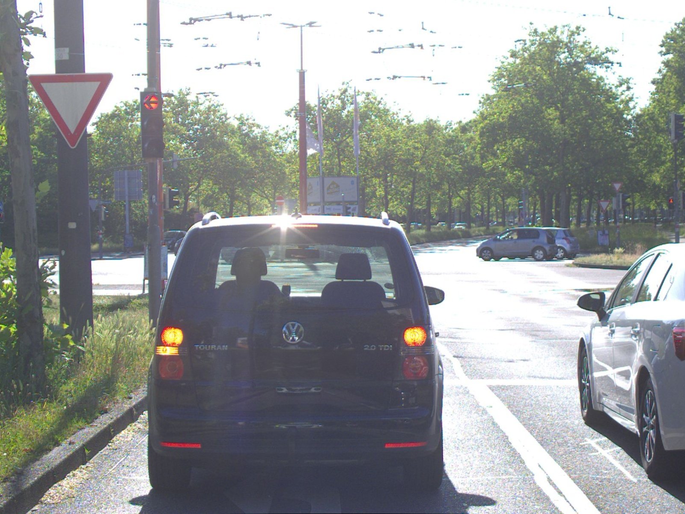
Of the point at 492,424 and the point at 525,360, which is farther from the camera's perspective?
the point at 525,360

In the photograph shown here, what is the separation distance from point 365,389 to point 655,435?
234 centimetres

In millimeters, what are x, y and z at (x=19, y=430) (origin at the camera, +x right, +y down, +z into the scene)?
(-2143, 1143, 9733)

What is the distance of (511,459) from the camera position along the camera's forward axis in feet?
32.5

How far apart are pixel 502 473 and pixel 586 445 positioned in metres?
1.51

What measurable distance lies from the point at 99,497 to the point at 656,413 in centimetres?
354

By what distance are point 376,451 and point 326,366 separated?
0.54 metres

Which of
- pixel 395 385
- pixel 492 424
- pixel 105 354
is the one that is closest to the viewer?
pixel 395 385

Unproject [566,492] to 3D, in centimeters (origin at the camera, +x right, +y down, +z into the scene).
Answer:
(131, 137, 858)

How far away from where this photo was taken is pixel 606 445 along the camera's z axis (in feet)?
35.0

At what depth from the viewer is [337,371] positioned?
8020 millimetres

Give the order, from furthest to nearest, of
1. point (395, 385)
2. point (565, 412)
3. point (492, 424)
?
point (565, 412) → point (492, 424) → point (395, 385)

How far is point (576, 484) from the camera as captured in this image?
29.1 ft

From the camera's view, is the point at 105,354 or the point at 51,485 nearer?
the point at 51,485

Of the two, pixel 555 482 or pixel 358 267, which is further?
pixel 555 482

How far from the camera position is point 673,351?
8.67 metres

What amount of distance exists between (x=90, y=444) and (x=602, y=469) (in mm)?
3371

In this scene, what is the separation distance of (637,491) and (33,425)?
4.15 metres

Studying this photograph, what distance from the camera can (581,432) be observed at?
11408mm

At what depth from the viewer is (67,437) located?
9.92 metres

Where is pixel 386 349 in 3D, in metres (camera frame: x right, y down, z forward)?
(0.24, 0.50, 8.03)

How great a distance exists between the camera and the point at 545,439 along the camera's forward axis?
1094 cm

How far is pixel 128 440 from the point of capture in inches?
425
